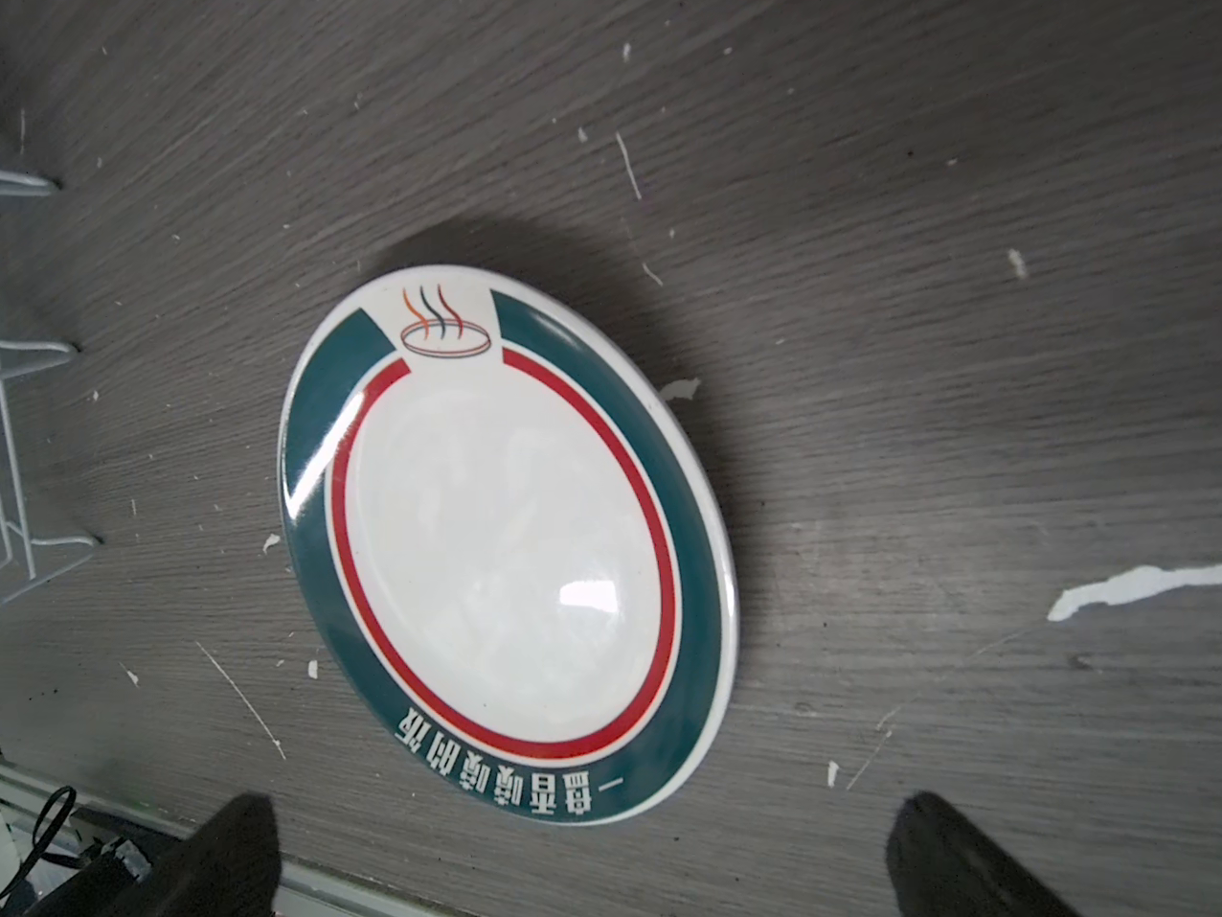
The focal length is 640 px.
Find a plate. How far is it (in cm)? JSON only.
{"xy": [506, 533], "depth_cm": 21.7}
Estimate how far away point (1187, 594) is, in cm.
13.6
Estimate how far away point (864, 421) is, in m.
0.157
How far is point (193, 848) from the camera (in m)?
0.080
